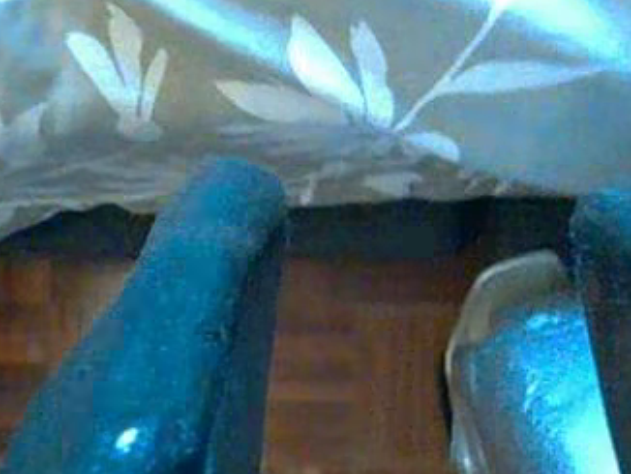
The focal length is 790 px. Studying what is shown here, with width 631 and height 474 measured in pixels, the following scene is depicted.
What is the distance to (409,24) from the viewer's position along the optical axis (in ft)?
0.695

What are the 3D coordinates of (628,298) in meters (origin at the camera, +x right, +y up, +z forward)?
(0.033, -0.007, 0.083)

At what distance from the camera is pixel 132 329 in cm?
6.6

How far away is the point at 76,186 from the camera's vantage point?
0.277 meters

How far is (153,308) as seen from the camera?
0.221 feet

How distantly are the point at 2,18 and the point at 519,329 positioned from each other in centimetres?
18.2

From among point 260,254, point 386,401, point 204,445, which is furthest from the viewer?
point 386,401

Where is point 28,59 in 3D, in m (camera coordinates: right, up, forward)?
(-0.086, 0.054, 0.237)

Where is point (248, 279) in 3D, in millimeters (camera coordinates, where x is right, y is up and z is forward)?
(-6, -4, 74)

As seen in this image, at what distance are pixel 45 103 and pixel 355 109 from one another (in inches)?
3.79

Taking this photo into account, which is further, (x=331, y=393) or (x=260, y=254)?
(x=331, y=393)

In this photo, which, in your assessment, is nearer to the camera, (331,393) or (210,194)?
(210,194)

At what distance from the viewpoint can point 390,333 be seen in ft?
2.164

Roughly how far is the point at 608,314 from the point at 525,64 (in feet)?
0.445

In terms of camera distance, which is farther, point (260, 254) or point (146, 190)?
point (146, 190)

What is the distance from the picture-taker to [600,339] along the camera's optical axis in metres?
0.095

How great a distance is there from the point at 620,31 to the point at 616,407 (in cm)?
14.5

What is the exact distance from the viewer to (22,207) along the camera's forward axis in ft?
1.012

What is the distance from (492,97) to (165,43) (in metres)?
0.096

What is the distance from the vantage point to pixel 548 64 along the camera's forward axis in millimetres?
211

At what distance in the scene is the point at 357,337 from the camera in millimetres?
665

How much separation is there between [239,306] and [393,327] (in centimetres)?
59.8

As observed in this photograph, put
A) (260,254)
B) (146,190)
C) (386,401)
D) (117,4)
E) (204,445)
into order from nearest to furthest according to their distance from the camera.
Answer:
(204,445), (260,254), (117,4), (146,190), (386,401)
